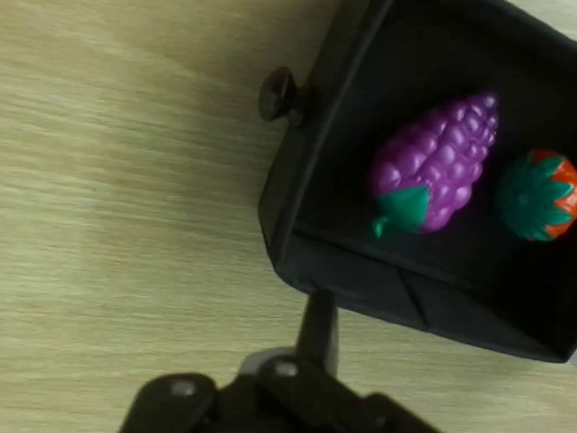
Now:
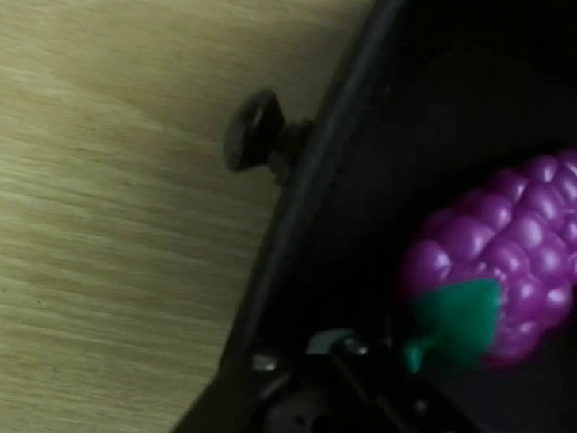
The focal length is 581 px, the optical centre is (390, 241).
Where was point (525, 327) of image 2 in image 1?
[443, 210]
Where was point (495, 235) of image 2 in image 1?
[427, 158]
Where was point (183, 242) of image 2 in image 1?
[214, 153]
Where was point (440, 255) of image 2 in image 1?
[394, 172]
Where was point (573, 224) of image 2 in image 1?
[473, 146]
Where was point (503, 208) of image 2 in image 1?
[432, 139]
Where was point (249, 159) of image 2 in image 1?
[277, 114]
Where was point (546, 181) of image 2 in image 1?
[458, 120]
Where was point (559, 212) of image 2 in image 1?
[465, 139]
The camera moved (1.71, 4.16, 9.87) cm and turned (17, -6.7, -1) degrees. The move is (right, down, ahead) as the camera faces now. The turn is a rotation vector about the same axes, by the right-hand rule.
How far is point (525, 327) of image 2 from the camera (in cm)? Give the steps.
Same point in image 1: (443, 210)
Lens distortion: small
Without the rotation = (443, 210) rotated by (-17, 6.7, 1) degrees = (515, 388)
Disparity in y = 388 - 327 = 61 px
Pixels from centre = 388 - 241 = 147 px
Depth = (focal length * move down - pixels from centre * move ahead) / disparity = (581 * 4.16 - 147 * 9.87) / 61 = (2416.96 - 1450.89) / 61 = 966.07 / 61 = 15.8 cm
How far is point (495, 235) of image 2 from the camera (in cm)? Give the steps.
Same point in image 1: (427, 158)
Lens distortion: small
Without the rotation = (427, 158) rotated by (-17, 6.7, 1) degrees = (497, 333)
Disparity in y = 333 - 235 = 98 px
Pixels from centre = 333 - 241 = 92 px
Depth = (focal length * move down - pixels from centre * move ahead) / disparity = (581 * 4.16 - 92 * 9.87) / 98 = (2416.96 - 908.04) / 98 = 1508.92 / 98 = 15.4 cm
